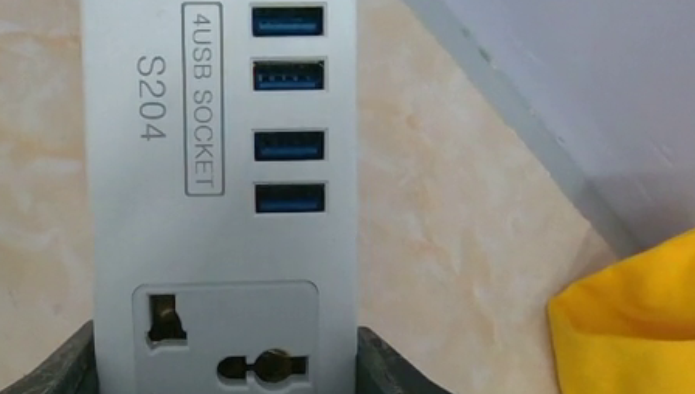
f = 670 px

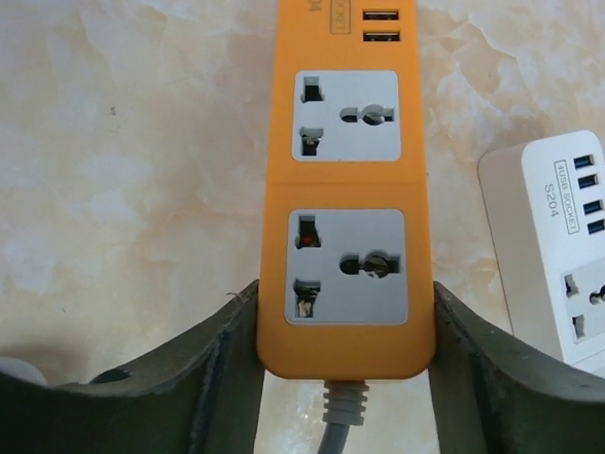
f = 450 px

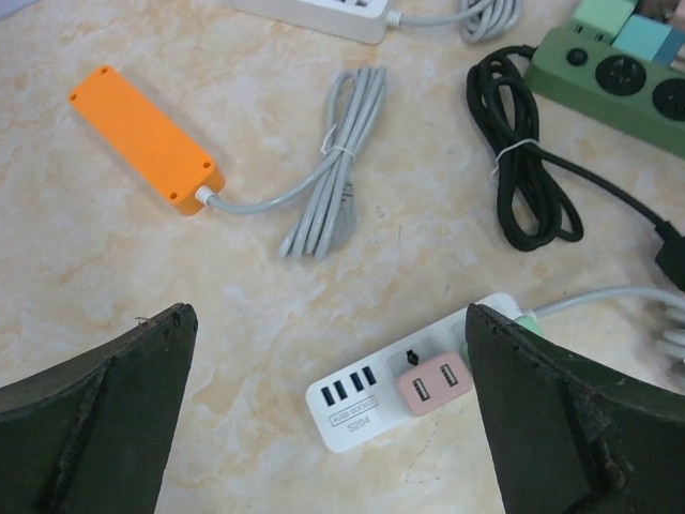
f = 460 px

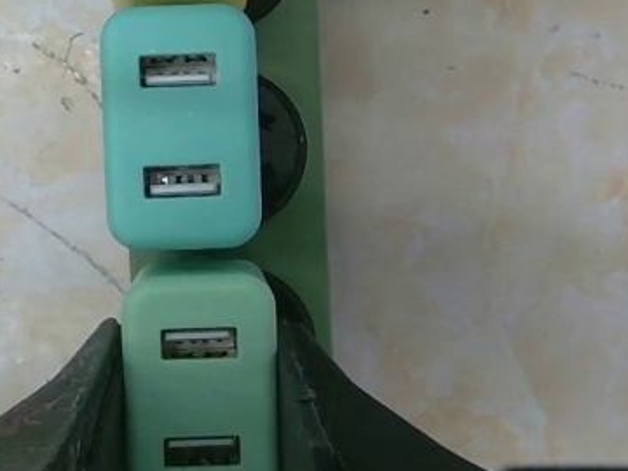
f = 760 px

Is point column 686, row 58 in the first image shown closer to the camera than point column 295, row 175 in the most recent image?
no
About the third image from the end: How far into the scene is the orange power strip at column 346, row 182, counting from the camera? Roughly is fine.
around 13 centimetres
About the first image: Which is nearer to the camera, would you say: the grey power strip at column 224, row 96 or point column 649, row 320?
the grey power strip at column 224, row 96
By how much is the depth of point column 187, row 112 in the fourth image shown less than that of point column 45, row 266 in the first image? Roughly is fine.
9 centimetres
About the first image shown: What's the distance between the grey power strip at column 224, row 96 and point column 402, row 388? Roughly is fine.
around 6 centimetres
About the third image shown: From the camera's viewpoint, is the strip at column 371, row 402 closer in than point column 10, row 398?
no
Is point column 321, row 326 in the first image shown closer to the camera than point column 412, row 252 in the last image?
yes
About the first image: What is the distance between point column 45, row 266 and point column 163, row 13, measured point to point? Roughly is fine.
around 13 centimetres
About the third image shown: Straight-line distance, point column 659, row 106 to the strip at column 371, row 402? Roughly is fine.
around 31 centimetres
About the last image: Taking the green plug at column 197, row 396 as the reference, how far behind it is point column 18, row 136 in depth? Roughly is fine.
around 8 centimetres
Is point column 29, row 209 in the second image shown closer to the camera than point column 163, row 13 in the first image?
no
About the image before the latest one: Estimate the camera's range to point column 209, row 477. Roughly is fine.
around 33 centimetres
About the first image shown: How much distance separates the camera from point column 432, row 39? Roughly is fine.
around 31 centimetres
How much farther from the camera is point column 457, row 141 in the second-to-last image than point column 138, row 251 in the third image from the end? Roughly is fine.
21 centimetres
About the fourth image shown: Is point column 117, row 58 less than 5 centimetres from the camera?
no
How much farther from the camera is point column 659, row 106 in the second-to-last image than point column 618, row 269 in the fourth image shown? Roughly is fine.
13 centimetres
